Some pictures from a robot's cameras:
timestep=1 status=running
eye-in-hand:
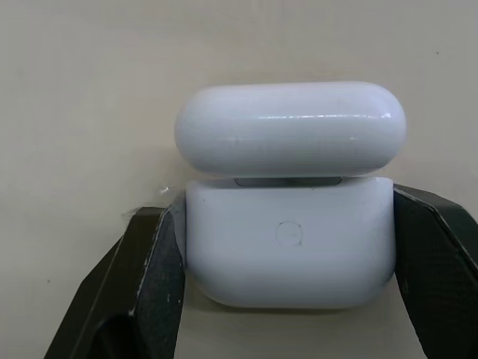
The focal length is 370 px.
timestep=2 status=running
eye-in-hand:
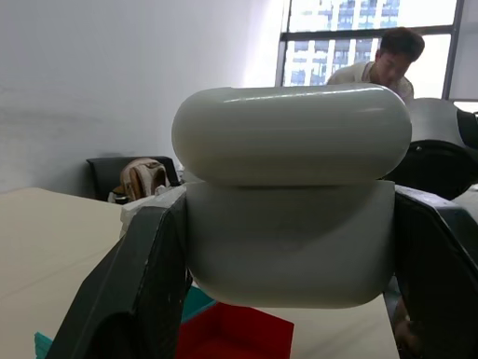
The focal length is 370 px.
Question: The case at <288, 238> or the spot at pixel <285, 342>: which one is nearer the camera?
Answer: the case at <288, 238>

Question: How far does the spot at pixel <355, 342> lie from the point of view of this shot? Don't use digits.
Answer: three hundred seventy-two millimetres

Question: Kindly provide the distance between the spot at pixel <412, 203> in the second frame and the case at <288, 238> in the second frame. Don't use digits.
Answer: twenty-nine millimetres

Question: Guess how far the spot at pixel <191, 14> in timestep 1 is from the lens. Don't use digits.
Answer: one hundred twenty-seven millimetres

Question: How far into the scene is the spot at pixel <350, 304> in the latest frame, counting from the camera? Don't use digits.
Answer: eighty-six millimetres

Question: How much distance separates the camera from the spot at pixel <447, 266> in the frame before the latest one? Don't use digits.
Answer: sixty-six millimetres

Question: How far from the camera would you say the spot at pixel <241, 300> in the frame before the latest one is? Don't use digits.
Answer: eighty-four millimetres

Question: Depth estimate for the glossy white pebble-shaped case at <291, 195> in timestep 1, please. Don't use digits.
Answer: eighty-six millimetres

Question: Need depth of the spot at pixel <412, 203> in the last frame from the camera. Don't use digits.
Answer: eighty-one millimetres

